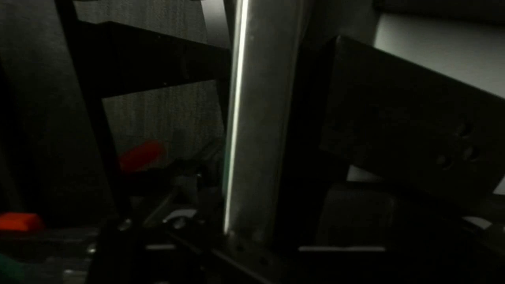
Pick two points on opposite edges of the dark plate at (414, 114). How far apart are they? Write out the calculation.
Physical span ≈ 4.5 cm
Edge pixels: (394, 178), (435, 72)
Apparent span = √((435 - 394)² + (178 - 72)²) = 114 px
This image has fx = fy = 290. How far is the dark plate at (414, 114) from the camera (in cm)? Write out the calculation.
Depth = focal length · physical span / apparent span = 290 · 4.5 / 114 = 11.4 cm
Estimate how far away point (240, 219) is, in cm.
9.7
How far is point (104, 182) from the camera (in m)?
0.167
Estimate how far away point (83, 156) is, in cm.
16.3
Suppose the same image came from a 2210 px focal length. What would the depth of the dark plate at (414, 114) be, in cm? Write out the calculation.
Depth = focal length · physical span / apparent span = 2210 · 4.5 / 114 = 87.2 cm
